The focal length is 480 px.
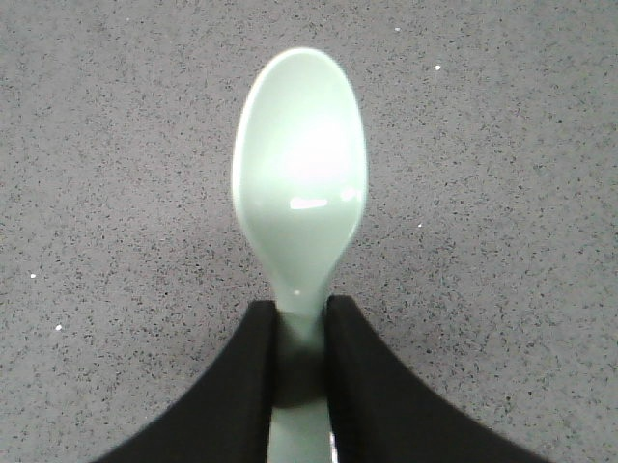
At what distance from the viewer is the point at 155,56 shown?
440 mm

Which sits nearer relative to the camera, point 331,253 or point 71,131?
point 331,253

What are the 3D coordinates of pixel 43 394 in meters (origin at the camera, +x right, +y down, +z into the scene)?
(-0.184, 0.132, 0.347)

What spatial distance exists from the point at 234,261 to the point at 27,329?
16.1 cm

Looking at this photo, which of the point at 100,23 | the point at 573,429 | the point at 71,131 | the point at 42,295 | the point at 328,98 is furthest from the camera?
the point at 100,23

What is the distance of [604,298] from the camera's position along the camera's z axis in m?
0.356

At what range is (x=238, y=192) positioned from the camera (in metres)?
0.118

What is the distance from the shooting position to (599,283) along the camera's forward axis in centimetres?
36.0

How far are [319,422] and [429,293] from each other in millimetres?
262

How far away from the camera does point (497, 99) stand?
0.415m

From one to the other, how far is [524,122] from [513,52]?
71 mm

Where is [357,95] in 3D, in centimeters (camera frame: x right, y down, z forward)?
(5.2, -10.2, 42.1)

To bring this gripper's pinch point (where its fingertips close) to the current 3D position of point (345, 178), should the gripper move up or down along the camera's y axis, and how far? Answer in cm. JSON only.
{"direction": "up", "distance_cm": 3.8}

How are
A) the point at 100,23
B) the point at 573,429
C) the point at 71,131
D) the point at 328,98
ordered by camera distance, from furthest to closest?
the point at 100,23 > the point at 71,131 > the point at 573,429 > the point at 328,98

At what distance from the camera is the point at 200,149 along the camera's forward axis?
40.8 centimetres

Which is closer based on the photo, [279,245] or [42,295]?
[279,245]

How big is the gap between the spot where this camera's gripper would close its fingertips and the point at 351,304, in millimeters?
17

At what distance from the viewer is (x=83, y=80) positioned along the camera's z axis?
0.434 meters

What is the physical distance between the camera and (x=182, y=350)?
1.159 feet

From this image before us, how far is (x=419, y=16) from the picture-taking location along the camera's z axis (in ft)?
1.464

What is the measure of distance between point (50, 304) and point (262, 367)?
0.339m

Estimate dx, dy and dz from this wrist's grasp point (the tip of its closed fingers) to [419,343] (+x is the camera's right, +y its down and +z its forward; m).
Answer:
(0.088, 0.066, 0.229)

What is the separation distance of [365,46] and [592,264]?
10.24 inches

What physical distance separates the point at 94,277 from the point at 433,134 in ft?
0.979

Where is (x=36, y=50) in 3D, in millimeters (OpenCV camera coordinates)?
(-244, -150, 446)

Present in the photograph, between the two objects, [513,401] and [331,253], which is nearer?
[331,253]

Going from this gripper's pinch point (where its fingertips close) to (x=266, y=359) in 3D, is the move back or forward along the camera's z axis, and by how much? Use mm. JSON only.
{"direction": "back", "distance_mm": 31}
